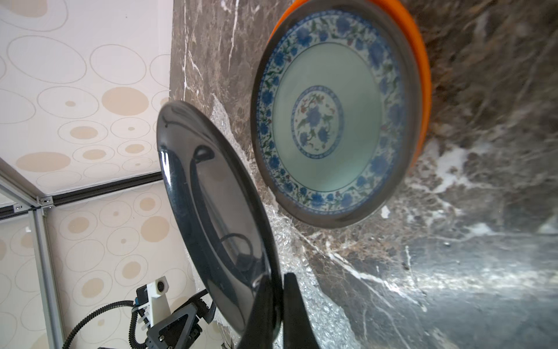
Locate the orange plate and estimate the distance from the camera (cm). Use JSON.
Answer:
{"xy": [422, 75], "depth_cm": 9.2}

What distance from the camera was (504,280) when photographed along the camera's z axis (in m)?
0.10

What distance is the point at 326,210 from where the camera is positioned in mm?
156

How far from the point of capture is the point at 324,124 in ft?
0.50

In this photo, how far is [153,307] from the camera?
375 mm

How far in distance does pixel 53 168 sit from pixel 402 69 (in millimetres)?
948

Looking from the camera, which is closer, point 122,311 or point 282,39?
point 282,39

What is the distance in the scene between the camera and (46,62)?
39.4 cm

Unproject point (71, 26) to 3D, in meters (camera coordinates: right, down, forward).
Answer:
(-0.388, -0.256, 0.367)

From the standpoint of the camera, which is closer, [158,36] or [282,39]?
[282,39]

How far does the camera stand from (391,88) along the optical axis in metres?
0.11

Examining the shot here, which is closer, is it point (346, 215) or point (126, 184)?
point (346, 215)

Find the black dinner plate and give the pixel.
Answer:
[211,197]

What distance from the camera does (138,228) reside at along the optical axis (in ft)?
2.70

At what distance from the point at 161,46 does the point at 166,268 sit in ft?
2.48

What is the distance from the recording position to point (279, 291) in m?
0.09

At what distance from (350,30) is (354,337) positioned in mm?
250

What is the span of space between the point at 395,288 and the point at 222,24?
324 millimetres

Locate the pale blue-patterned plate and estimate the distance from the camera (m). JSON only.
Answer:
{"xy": [329, 120], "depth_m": 0.149}

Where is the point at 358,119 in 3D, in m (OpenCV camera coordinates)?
(0.054, -0.033, 0.130)
